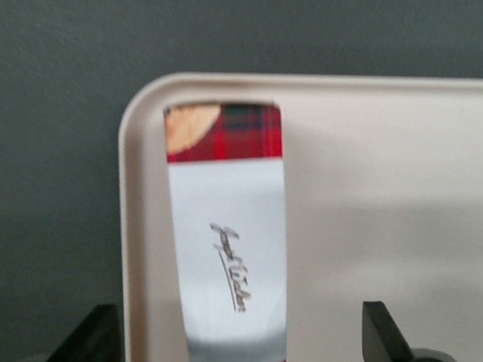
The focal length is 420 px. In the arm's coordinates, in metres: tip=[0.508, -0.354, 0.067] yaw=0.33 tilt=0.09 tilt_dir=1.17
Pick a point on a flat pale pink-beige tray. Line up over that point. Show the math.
Flat pale pink-beige tray: pixel (459, 207)
Going straight down, the gripper lands at: (237, 304)
Error right in the picture ≈ 0.119 m
Error up in the picture ≈ 0.025 m
Picture right, in the arm's axes = (cos(yaw), sin(yaw)) = (cos(0.33), sin(0.33)) = (0.946, 0.324)
Picture up, in the arm's axes = (-sin(yaw), cos(yaw)) = (-0.324, 0.946)
Move = error right * picture right + error up * picture up = 0.119 * (0.946, 0.324) + 0.025 * (-0.324, 0.946) = (0.104, 0.062) m
Target = tip + move = (0.508, -0.354) + (0.104, 0.062) = (0.612, -0.292) m
Length of the move = sqrt(0.104^2 + 0.062^2) = 0.121 m
Lined up already (within 0.02 m)? 0.121 >= 0.02, so no
